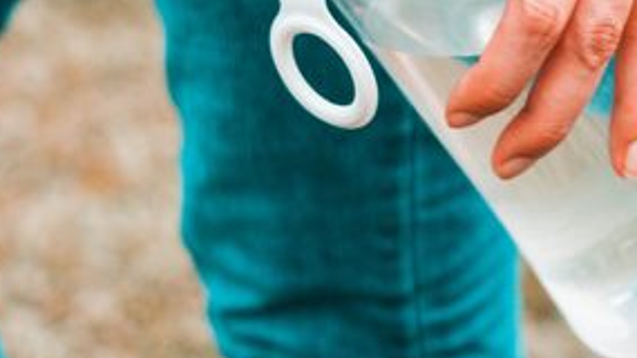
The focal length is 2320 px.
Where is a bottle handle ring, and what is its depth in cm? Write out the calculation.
Pixel: (345, 54)
Edges: (282, 10), (367, 124)
Apparent span = sqrt((367 - 282)^2 + (124 - 10)^2) = 142 px
Physical span ≈ 3.6 cm
Distance from the camera = focal length * physical span / apparent span = 2320 * 3.6 / 142 = 58.8 cm
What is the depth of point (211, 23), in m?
0.638
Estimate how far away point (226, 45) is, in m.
0.636
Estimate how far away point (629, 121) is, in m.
0.595
